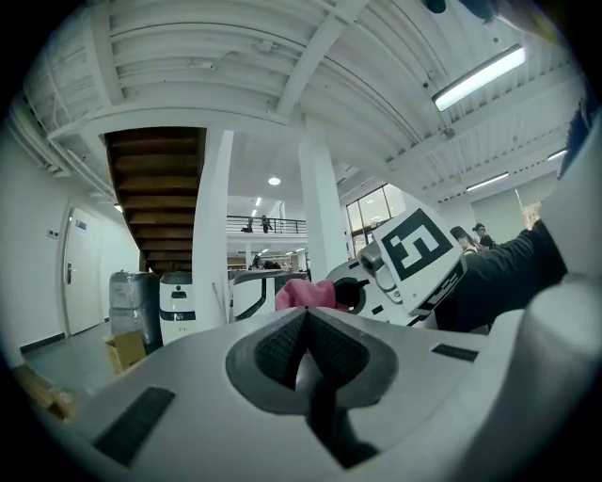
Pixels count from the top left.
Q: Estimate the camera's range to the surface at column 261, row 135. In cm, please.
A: 121.4 cm.
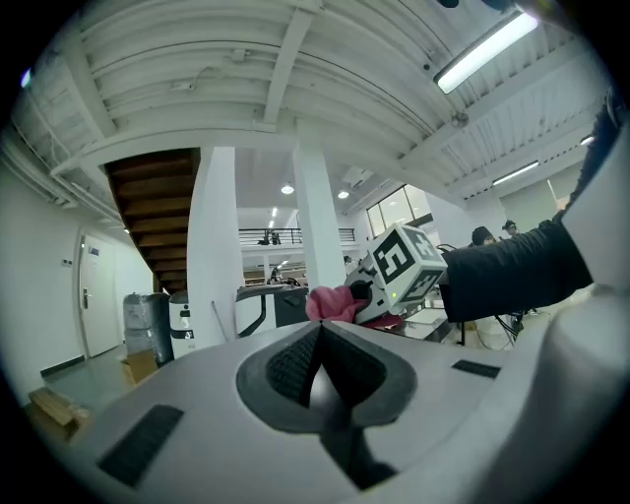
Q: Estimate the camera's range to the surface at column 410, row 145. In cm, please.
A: 165.0 cm.
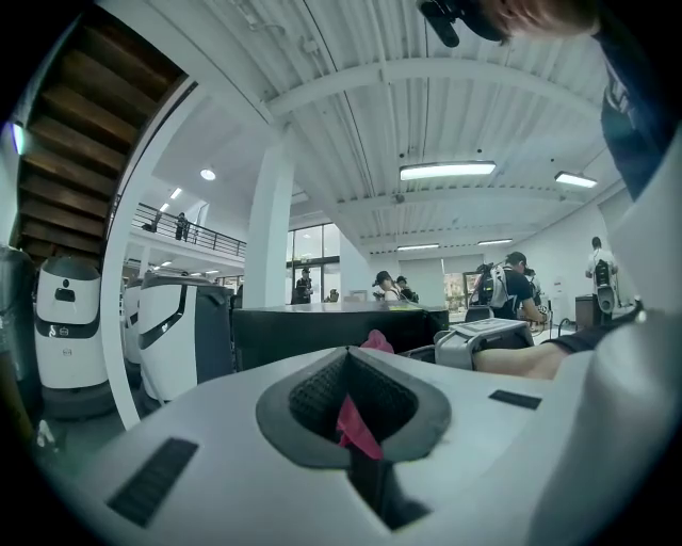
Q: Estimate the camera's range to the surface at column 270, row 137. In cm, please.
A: 117.1 cm.
